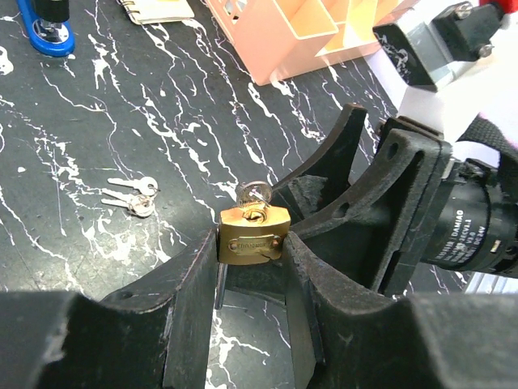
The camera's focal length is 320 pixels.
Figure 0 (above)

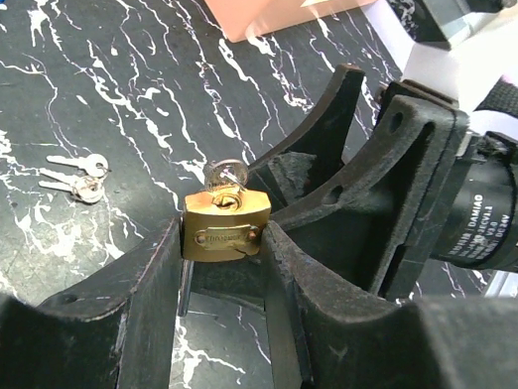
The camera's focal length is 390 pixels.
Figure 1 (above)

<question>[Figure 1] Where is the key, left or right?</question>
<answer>left</answer>
